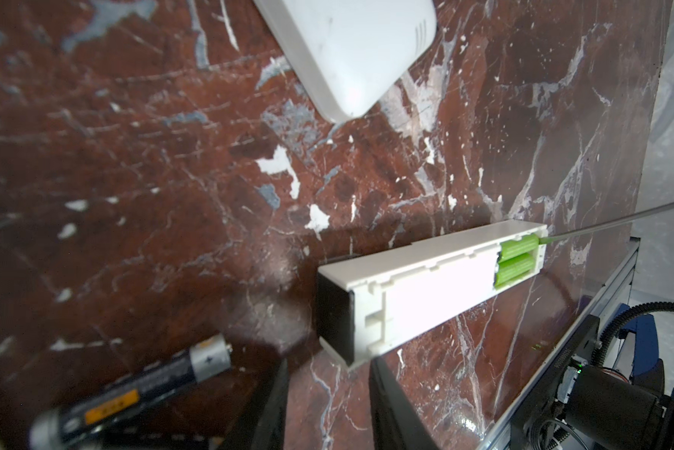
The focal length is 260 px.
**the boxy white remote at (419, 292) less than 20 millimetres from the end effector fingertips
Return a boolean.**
false

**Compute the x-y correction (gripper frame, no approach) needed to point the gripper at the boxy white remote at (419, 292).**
right 34 millimetres / up 26 millimetres

